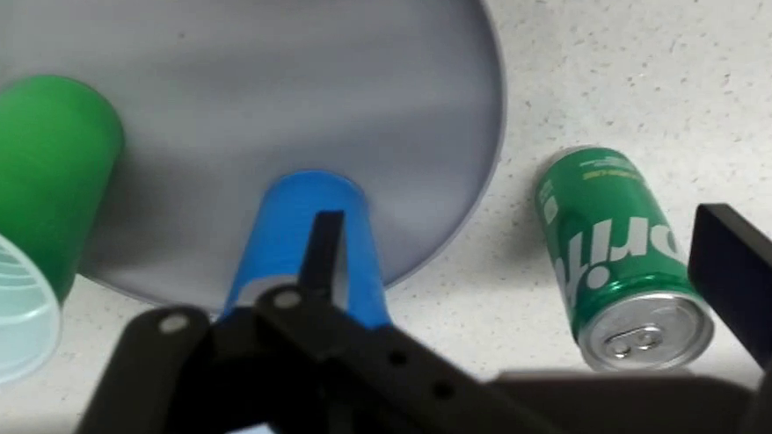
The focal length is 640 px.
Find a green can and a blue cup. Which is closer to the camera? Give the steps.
Green can: pixel (641, 324), depth ≈ 25.5 cm
Blue cup: pixel (309, 192), depth ≈ 31.1 cm
Compare the depths: 25.5 < 31.1
Answer: green can
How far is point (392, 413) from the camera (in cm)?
8.4
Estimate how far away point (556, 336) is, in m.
0.404
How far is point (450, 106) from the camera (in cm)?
31.1
